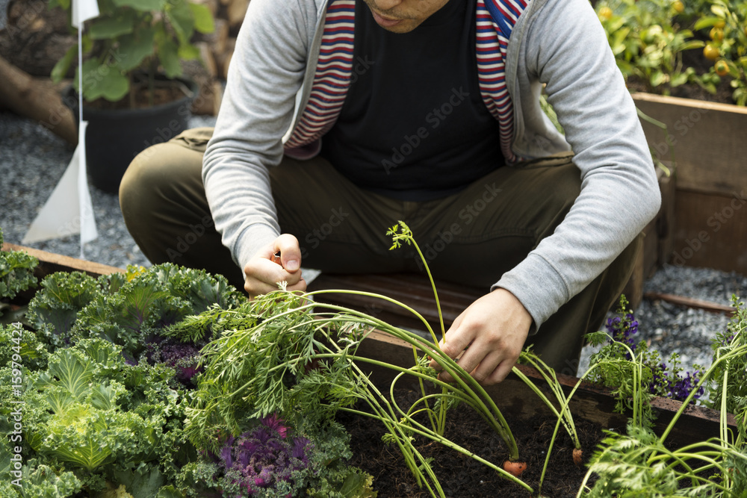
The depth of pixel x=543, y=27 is 127 centimetres.
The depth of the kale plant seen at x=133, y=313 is 123 centimetres.
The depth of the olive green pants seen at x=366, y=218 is 150 centimetres.
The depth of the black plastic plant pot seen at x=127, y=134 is 229 centimetres.
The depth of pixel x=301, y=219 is 150 centimetres.
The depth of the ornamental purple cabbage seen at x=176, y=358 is 121 centimetres.
